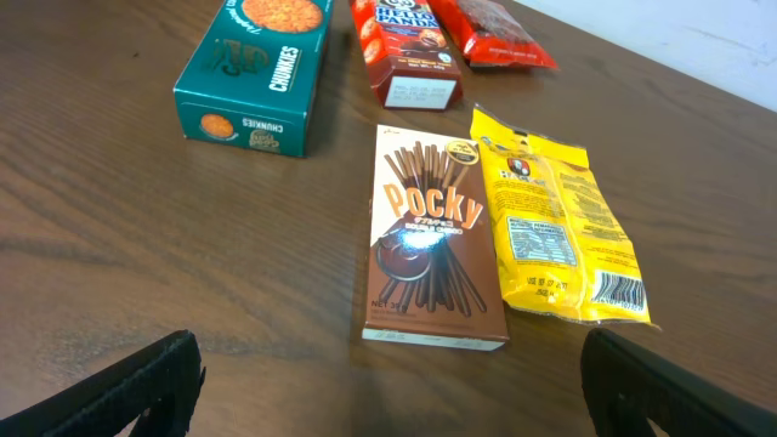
Question: Per the end effector's camera, does it need to go up or down to point at the red box at column 408, row 49?
Answer: up

Question: Vertically, in the tool's frame, how far is it from the tool tip's line to the teal box at column 254, row 67? Answer in mm. No need to be exact.
Answer: up: 54 mm

Question: How much approach distance remains between the fingertips and the red box at column 408, row 49? Answer in mm. No need to be exact.
Answer: 265 mm

Question: At what distance from the camera does the brown box at column 432, row 243 appear? Answer in mm. No need to be exact.
Answer: 228 mm

Question: What is the forward (approach-axis) distance from the jaw tips to the teal box at column 254, row 67? Answer in mm. No need to be exact.
Answer: 199 mm

Question: Left or right: where is the red box at column 408, row 49 relative to the jaws?
Answer: right

Question: Find the left/right offset of the teal box at column 254, row 67 relative to the tips of the gripper. Answer in mm. No need to be exact.
Answer: left: 86 mm

Question: Sideways distance, fingertips to the brown box at column 432, row 243? Answer in mm. No need to be exact.
Answer: right: 27 mm

